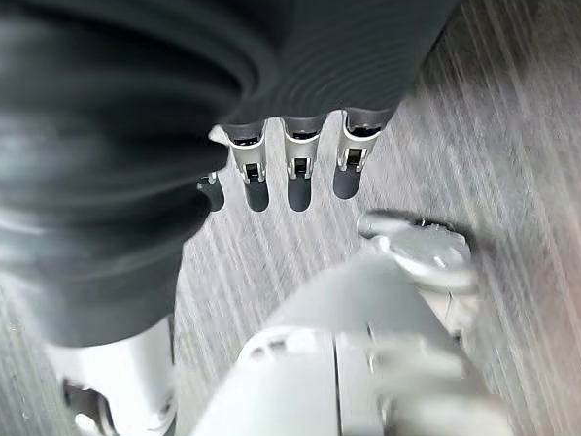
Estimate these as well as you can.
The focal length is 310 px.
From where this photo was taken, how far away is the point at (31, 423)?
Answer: 29.7 inches
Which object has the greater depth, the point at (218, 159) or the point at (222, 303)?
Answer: the point at (222, 303)
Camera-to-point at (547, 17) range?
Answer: 21.2 inches
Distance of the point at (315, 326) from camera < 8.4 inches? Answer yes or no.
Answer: yes
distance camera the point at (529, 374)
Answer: 23.4 inches
